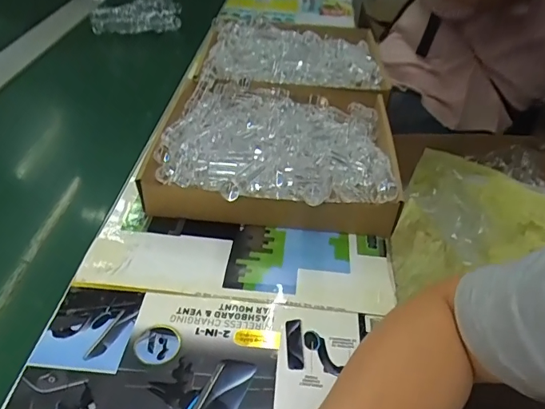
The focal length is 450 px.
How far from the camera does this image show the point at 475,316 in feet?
1.14

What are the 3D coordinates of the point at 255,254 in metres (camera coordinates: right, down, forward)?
(-0.019, 0.056, 0.503)

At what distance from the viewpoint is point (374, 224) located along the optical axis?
1.700ft

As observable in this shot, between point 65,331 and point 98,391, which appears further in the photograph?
point 65,331

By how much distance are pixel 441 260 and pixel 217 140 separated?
38.2 centimetres

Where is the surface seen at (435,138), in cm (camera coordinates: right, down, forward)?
(30.5, -12.4, 84.1)

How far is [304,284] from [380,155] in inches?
8.04

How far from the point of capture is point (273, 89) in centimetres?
68.7

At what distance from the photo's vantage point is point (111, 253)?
0.49m

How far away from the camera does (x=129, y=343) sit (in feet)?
1.35

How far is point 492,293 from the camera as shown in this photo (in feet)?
1.11

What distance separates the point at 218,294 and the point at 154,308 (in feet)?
0.21

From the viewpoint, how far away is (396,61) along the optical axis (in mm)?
991

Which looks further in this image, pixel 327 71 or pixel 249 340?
pixel 327 71

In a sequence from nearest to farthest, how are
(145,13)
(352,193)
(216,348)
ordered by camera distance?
(216,348)
(352,193)
(145,13)

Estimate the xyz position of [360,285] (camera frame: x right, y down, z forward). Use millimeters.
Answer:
(94, 87, 479)

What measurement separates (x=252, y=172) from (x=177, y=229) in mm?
110

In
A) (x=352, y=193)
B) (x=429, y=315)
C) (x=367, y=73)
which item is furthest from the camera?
(x=367, y=73)

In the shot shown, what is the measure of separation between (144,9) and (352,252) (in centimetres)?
79.9

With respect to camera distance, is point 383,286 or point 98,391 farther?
point 383,286

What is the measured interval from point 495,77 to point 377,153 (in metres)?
0.49

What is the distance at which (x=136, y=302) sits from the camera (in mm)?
450

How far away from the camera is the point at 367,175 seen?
0.54 m
